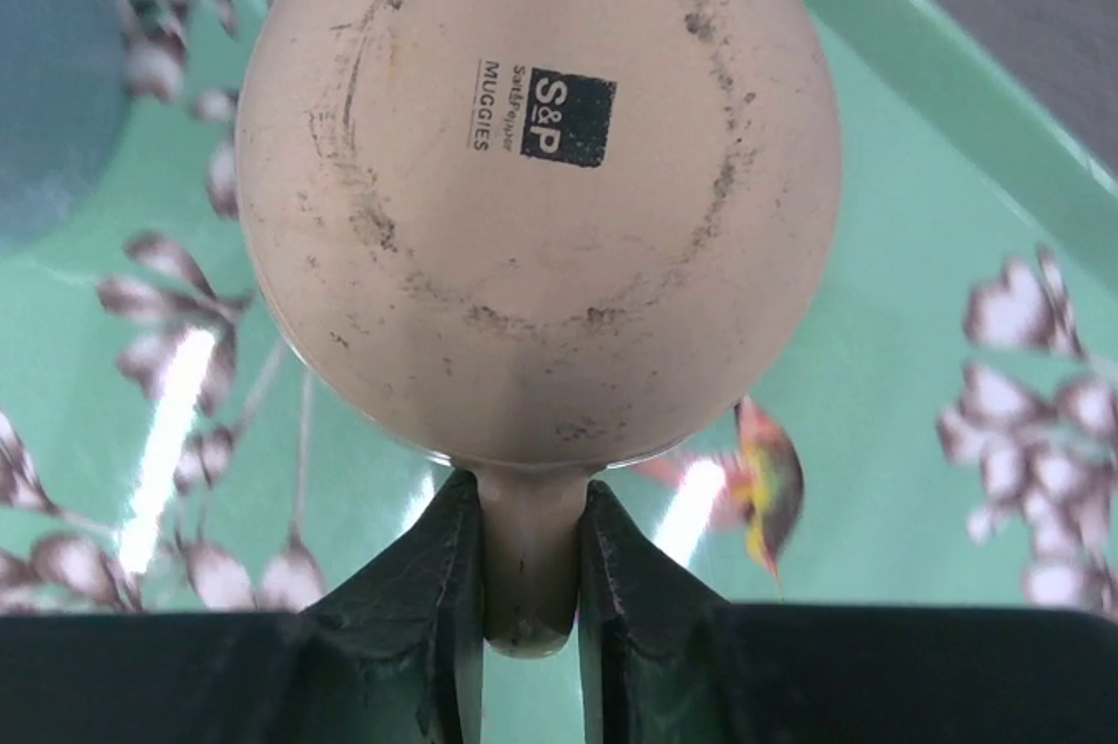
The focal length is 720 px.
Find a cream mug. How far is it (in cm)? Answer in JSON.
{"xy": [540, 170], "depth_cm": 8.6}
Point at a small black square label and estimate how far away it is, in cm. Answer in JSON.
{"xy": [570, 98], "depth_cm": 8.5}
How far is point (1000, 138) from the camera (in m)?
0.17
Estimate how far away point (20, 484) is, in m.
0.18
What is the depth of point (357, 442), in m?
0.18
